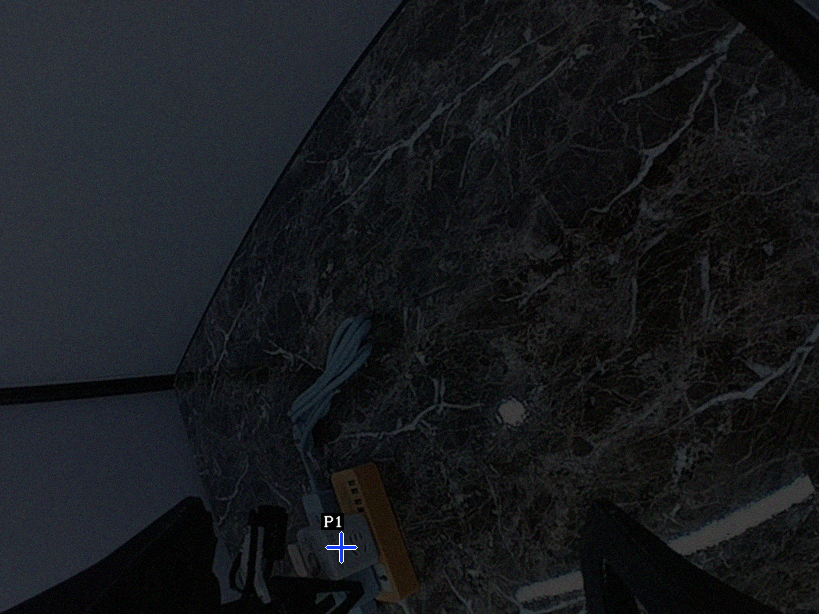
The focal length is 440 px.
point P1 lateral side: left
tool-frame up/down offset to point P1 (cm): 28.3 down
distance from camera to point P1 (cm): 37.7
